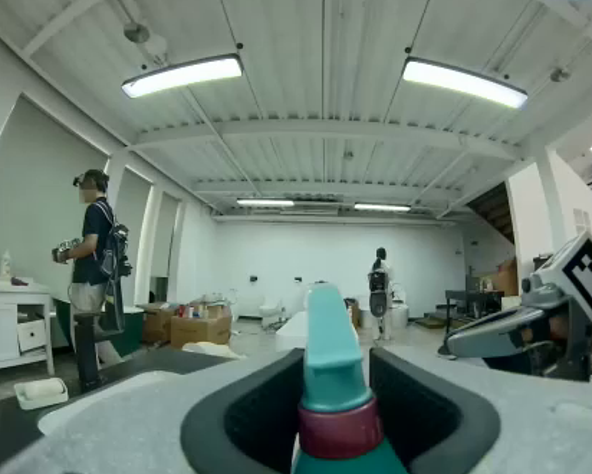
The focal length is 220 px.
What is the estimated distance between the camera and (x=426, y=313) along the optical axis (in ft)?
15.214

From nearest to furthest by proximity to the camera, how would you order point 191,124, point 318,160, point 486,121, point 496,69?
point 496,69
point 486,121
point 191,124
point 318,160

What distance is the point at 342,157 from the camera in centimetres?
319.1

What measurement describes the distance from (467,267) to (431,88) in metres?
4.878

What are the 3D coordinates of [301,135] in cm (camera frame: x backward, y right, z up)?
(-249.5, 3.3, 121.6)

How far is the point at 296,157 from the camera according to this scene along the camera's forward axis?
3322 millimetres

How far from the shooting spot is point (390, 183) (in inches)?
150.40

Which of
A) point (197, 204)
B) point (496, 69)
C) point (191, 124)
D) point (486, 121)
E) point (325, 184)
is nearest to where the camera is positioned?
point (496, 69)

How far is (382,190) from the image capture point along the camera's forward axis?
3927mm

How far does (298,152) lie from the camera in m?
3.208

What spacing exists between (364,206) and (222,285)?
388.7 cm

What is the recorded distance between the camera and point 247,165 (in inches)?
145.33

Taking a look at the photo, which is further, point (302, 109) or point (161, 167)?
point (161, 167)

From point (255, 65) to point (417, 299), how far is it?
5534mm

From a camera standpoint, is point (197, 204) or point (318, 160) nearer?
point (318, 160)

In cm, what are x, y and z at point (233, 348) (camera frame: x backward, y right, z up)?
(-308.6, -99.0, -166.7)

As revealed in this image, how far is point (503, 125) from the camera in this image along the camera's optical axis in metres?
1.798

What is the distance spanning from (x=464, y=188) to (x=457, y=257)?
2213 mm

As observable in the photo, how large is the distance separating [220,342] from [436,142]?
406.0 centimetres

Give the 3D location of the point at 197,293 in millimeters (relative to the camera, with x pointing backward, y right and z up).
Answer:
(-4892, -2311, -1290)

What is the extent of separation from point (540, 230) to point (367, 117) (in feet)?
9.927

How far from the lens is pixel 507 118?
166.3 cm
